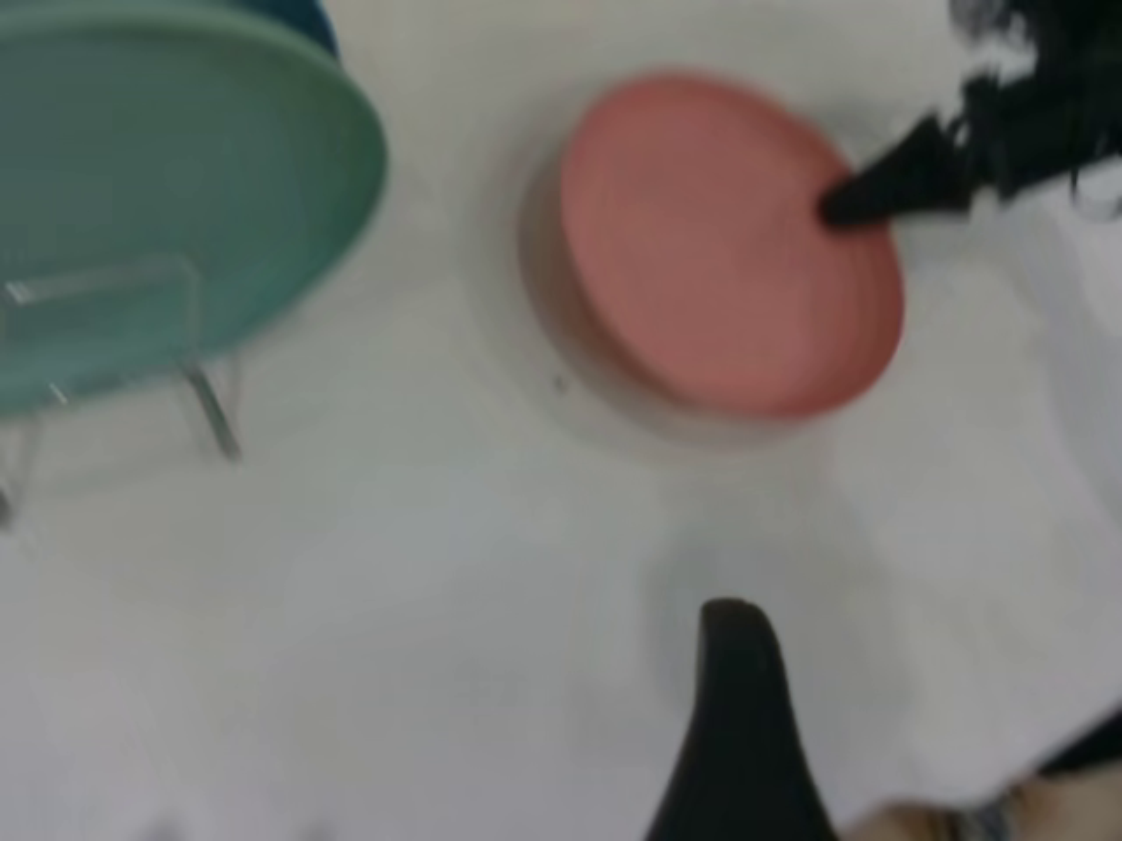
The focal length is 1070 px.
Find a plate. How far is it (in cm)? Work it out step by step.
Location: (719, 246)
Edges: (616, 86), (833, 407)
Size in the image = sqrt((833 - 616)**2 + (407 - 86)**2) = 387 px
Actual size ~ 18.8 cm
Distance from the camera = focal length * actual size / size in the image = 1070 * 18.8 / 387 = 52.0 cm
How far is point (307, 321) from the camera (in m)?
0.47
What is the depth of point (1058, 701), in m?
0.57
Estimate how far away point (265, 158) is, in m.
0.35
